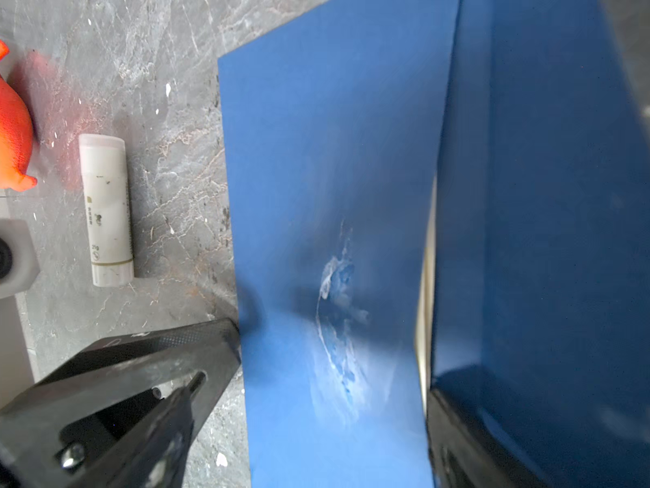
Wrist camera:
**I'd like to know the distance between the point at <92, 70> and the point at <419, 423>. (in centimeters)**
29.9 centimeters

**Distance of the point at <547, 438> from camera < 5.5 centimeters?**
No

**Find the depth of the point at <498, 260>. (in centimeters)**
8.2 centimeters

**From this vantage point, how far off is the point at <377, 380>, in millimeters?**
107 millimeters

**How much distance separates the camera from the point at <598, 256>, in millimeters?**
71 millimeters

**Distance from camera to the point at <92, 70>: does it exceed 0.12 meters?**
Yes

